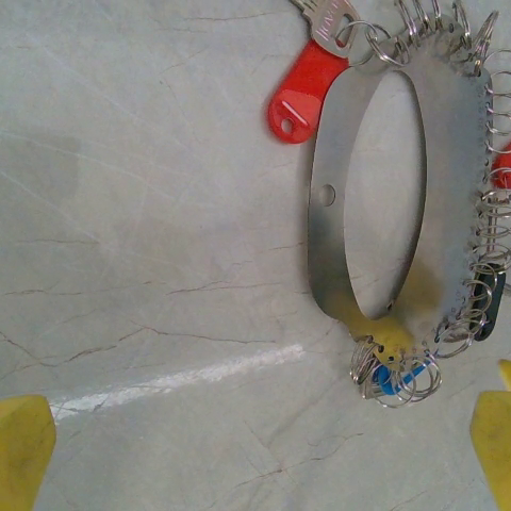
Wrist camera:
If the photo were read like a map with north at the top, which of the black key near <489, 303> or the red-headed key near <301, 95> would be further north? The red-headed key
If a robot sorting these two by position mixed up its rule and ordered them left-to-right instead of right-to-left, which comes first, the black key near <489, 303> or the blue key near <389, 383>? The blue key
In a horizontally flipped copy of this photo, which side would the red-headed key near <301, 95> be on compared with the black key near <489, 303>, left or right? Right
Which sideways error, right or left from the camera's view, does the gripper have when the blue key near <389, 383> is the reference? Left
